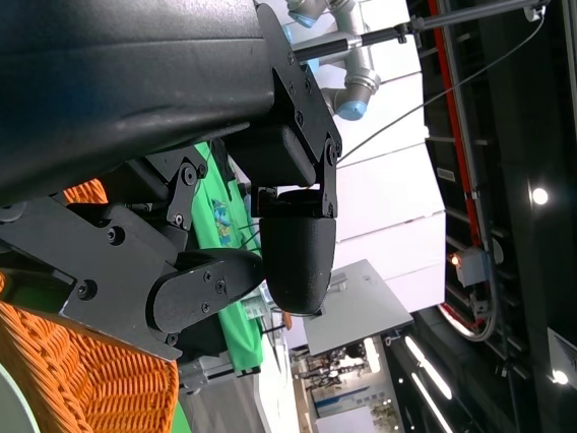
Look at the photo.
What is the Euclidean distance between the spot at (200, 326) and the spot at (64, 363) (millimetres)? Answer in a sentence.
Measured in 3D, the distance from the spot at (200, 326) to the spot at (64, 363) is 553 millimetres.

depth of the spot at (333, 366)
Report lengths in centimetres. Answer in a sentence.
The range from the camera to the spot at (333, 366) is 424.7 centimetres.

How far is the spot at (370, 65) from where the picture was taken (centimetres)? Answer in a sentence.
The distance from the camera to the spot at (370, 65) is 162.3 centimetres.

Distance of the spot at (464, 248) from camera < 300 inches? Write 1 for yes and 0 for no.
1

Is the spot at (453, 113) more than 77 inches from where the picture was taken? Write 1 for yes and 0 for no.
1

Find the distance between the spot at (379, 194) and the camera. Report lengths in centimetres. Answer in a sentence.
The spot at (379, 194) sits 209.6 centimetres from the camera.

